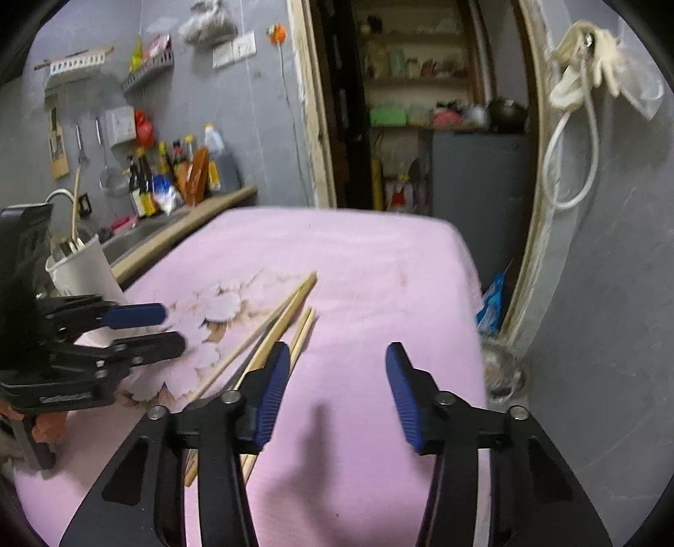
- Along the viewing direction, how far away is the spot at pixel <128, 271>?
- about 0.408 metres
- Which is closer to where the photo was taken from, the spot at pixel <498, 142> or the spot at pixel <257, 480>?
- the spot at pixel <257, 480>
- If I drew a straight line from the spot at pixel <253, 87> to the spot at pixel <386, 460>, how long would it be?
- about 0.907 metres
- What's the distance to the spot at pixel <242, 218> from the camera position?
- about 0.482 metres
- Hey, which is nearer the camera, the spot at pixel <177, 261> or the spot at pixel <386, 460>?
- the spot at pixel <386, 460>
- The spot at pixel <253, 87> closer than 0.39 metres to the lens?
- no
